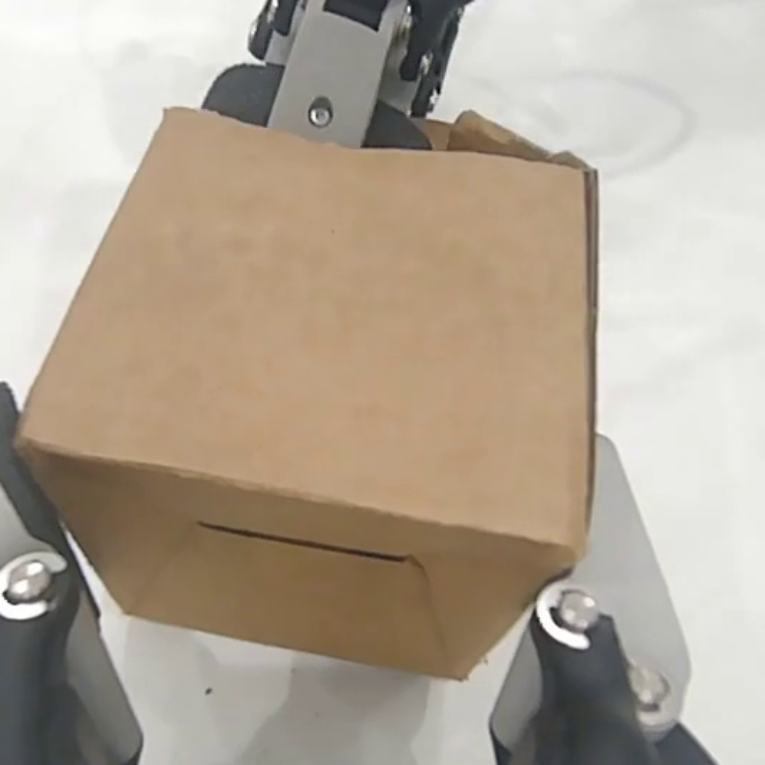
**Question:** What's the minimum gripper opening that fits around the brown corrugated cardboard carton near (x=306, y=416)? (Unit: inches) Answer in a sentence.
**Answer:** A gripper closing on the brown corrugated cardboard carton near (x=306, y=416) needs an opening of about 3.0 in.

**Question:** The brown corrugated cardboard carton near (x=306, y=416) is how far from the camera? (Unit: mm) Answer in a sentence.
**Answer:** The distance between the lens and the brown corrugated cardboard carton near (x=306, y=416) is 90 mm.

